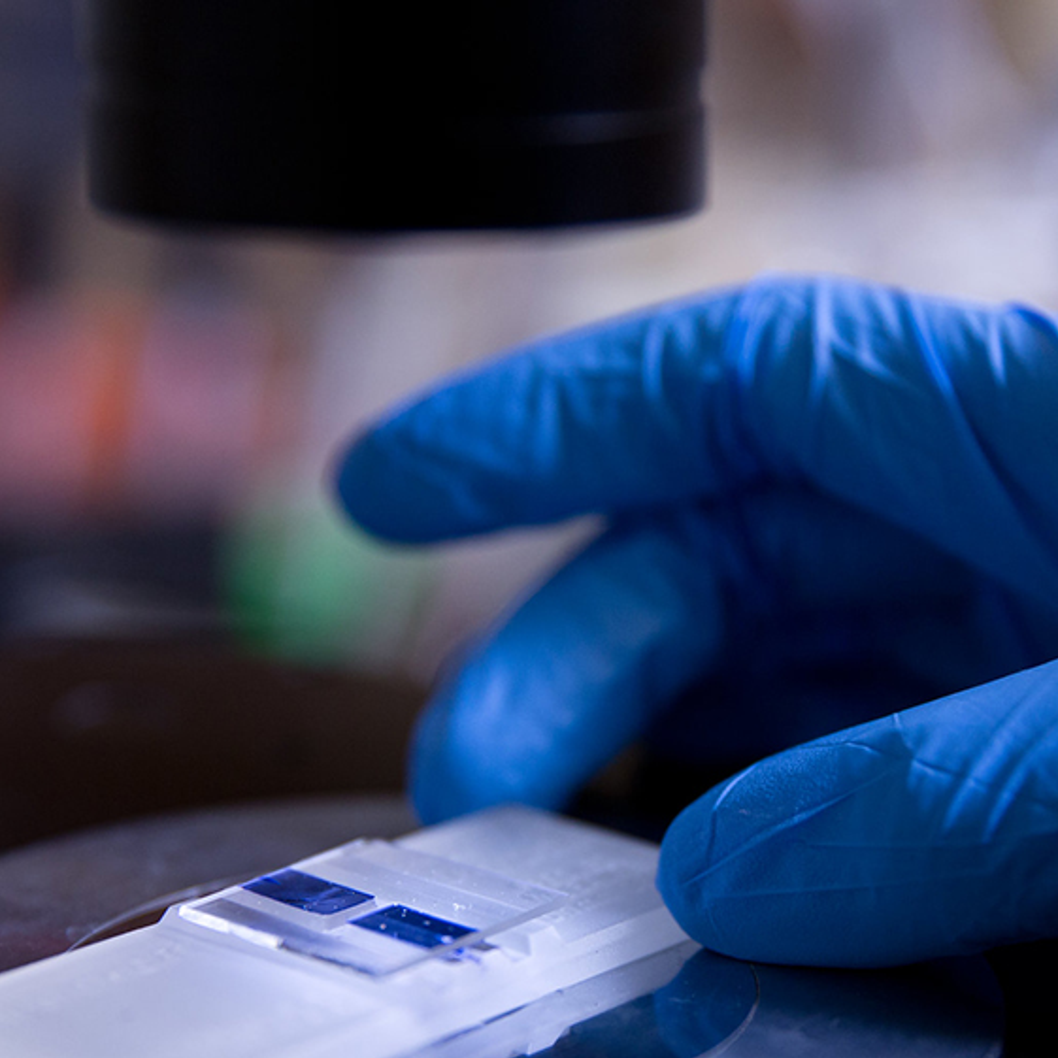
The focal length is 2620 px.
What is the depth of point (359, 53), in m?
0.250
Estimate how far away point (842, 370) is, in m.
0.308
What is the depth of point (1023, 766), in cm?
25.0
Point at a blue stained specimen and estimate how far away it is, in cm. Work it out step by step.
Pixel: (308, 892)
Opposite edges: (246, 885), (374, 896)
Apparent size = √((374 − 246)² + (896 − 885)²) = 128 px
True size ≈ 1.3 cm
Depth = focal length × true size ÷ apparent size = 2620 × 1.3 ÷ 128 = 26.6 cm
